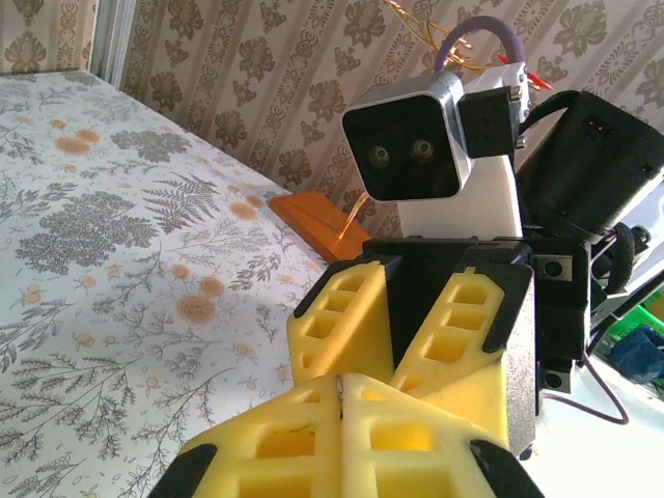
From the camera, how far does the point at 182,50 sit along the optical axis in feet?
2.350

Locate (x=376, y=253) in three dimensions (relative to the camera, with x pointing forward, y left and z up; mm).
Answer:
(176, -18, -2)

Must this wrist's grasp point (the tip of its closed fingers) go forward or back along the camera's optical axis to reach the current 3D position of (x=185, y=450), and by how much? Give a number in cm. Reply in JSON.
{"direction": "back", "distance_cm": 3.0}

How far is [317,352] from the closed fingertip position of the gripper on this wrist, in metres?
0.034

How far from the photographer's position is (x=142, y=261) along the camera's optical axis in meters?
0.440

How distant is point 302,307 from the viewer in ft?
0.489

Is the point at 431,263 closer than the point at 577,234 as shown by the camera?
Yes

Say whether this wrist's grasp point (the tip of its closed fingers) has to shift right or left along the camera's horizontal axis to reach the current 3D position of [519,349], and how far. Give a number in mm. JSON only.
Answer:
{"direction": "right", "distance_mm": 50}

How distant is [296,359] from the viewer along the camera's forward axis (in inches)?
5.01

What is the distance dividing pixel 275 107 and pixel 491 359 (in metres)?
0.697

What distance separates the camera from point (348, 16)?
62.7 centimetres

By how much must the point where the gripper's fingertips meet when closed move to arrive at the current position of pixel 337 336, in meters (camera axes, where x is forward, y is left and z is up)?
(0.037, 0.001, 0.006)

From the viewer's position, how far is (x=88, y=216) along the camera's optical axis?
0.454 meters

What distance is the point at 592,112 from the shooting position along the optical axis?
18.5 centimetres

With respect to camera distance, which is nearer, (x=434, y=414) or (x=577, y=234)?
(x=434, y=414)

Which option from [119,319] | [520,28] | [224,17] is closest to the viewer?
[119,319]

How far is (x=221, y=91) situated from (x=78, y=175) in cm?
32.6

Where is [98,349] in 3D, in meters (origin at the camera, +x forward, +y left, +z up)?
(0.344, 0.204, -0.085)

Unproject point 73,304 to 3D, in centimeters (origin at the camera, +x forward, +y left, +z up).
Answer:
(36.4, 23.9, -5.0)

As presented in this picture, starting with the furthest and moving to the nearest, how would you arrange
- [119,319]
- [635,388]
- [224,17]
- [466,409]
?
[635,388] > [224,17] > [119,319] > [466,409]

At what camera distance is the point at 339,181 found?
2.475ft

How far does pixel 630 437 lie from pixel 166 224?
30.16 inches

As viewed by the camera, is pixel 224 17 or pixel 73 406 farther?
pixel 224 17

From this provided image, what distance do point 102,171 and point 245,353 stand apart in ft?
1.040

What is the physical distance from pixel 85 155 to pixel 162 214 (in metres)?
0.138

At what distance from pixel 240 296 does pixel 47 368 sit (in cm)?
19.9

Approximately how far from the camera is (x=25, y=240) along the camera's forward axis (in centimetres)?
39.1
